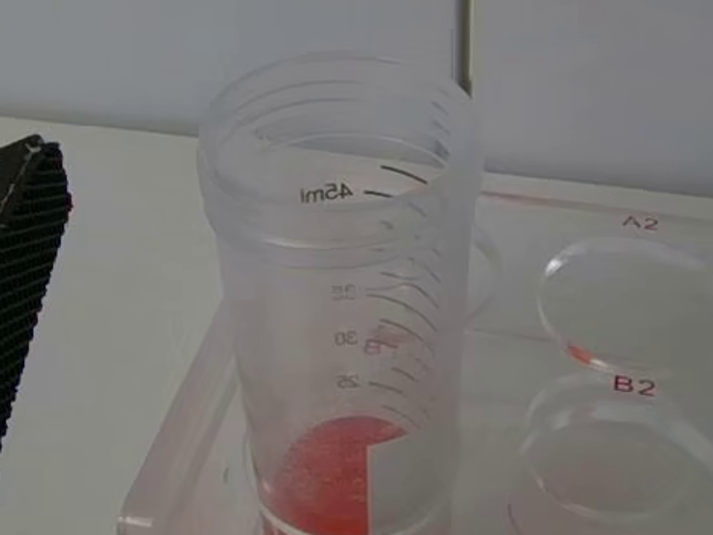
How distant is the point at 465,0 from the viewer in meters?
0.261

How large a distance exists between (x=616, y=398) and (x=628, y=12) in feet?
0.335

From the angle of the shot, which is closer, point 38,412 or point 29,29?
point 38,412

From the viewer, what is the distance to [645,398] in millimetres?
217

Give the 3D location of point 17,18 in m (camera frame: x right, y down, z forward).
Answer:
(-0.104, -0.076, 0.300)

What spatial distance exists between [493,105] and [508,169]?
0.89 inches

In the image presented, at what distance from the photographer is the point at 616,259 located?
0.843 ft

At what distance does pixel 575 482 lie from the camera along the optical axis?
0.657ft

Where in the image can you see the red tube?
[342,370]

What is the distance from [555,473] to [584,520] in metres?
0.012

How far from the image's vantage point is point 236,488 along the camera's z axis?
7.53 inches

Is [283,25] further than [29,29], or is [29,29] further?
[29,29]

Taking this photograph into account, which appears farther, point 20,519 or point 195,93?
point 195,93

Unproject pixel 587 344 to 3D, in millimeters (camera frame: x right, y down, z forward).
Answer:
(53, 17, 230)

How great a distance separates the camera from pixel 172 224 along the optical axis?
0.283 meters

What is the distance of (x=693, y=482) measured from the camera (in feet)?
0.658

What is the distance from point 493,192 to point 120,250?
10.6 cm

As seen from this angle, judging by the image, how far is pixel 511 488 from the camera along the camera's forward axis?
0.655 feet
